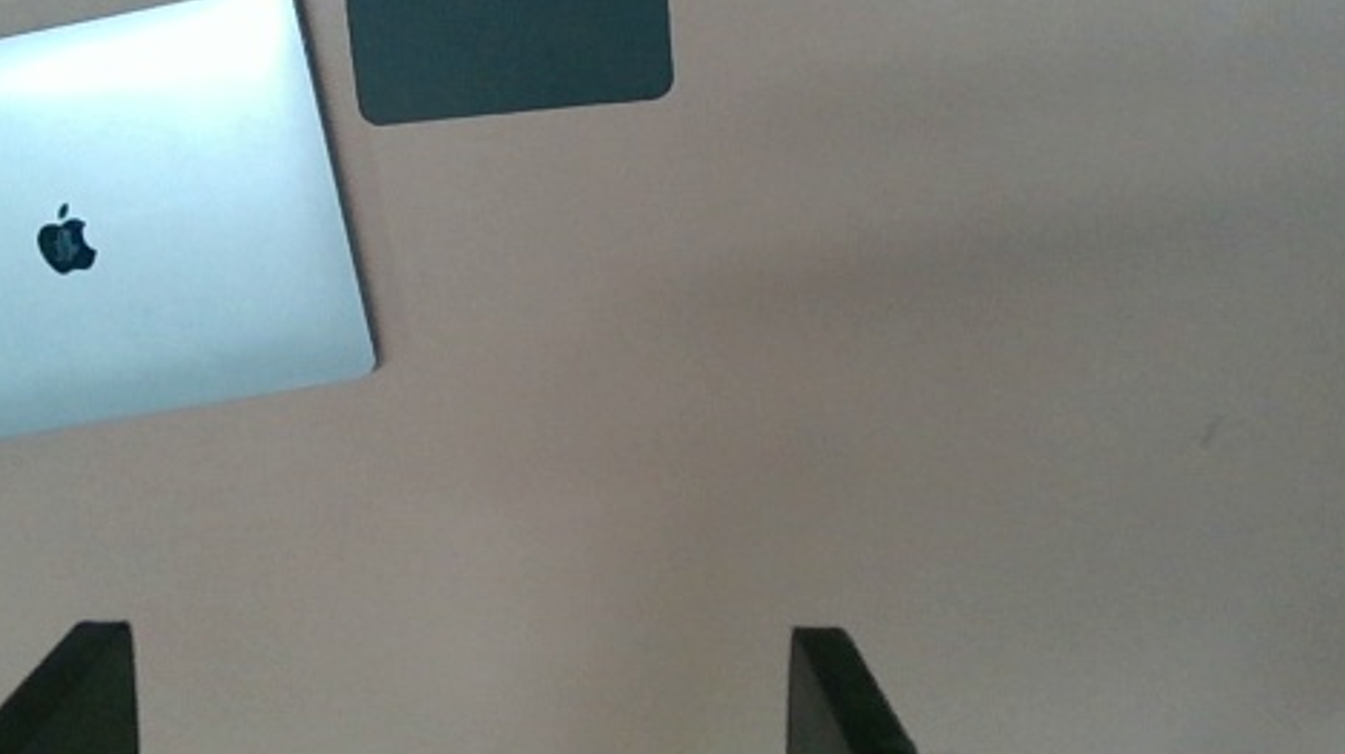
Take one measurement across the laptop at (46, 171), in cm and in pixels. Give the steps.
Actual size ~ 21.1 cm
Edge pixels: (19, 37), (97, 419)
Size in the image = sqrt((97 - 19)**2 + (419 - 37)**2) = 390 px
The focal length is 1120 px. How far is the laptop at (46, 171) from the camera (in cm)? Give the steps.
Distance from the camera = focal length * actual size / size in the image = 1120 * 21.1 / 390 = 60.6 cm
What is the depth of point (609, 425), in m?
0.62
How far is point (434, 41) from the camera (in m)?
0.58
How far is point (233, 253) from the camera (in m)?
0.59
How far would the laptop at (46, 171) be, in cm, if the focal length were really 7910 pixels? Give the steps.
Distance from the camera = focal length * actual size / size in the image = 7910 * 21.1 / 390 = 428.0 cm
